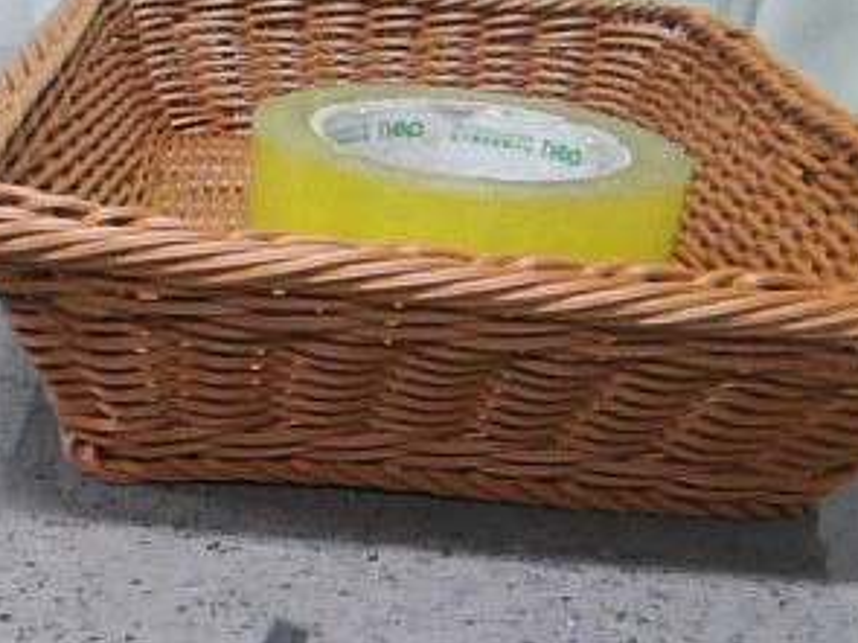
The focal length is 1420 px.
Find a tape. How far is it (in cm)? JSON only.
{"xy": [530, 190], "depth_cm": 32.2}
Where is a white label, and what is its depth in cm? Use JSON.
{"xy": [481, 141], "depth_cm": 40.4}
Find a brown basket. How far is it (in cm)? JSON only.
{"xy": [842, 292], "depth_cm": 27.0}
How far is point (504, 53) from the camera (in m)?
0.561
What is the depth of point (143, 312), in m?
0.276
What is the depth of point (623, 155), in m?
0.367
